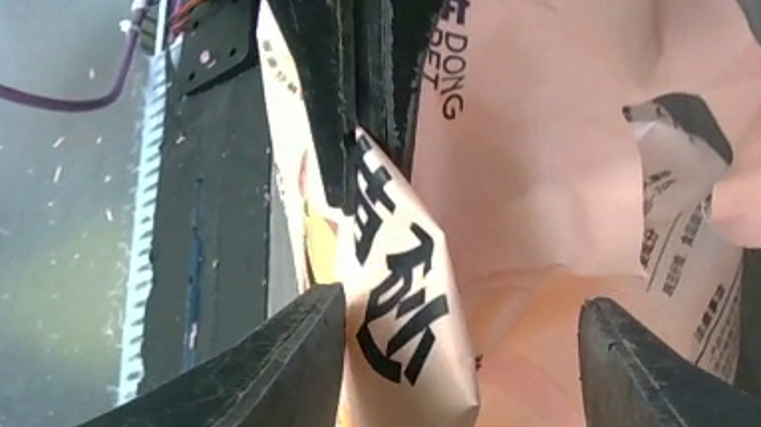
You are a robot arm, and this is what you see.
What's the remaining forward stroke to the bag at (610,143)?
0.043 metres
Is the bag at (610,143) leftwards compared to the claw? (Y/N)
N
